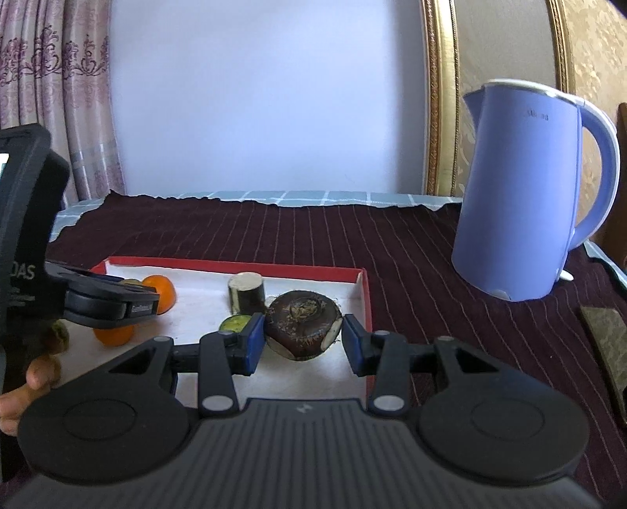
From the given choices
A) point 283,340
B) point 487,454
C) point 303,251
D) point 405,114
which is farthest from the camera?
point 405,114

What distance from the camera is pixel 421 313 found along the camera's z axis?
251 mm

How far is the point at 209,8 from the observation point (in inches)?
26.79

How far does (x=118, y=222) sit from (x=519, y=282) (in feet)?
2.203

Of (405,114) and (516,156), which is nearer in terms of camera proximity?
(516,156)

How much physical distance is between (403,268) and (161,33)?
1112mm

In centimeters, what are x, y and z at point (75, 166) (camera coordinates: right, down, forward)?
(-91.5, -32.7, 88.1)

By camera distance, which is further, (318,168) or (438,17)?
(318,168)

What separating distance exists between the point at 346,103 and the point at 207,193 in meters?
0.442

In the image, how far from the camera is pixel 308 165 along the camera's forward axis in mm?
845

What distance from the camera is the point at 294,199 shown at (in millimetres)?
588

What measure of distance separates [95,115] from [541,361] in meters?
1.489

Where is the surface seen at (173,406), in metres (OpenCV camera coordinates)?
(-0.028, 0.034, 0.052)

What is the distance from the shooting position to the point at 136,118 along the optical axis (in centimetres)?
93.9

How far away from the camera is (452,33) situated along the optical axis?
1.528ft

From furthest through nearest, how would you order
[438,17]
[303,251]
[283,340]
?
[438,17] > [303,251] > [283,340]

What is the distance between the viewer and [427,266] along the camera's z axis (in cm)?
32.7

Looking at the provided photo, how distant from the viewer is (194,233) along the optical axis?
0.441 metres

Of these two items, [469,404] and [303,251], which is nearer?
[469,404]

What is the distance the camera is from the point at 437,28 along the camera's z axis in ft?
1.538

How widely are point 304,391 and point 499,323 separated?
0.616ft

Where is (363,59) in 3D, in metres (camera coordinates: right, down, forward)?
(0.164, -0.506, 0.653)

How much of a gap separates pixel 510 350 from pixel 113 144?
140.3 cm
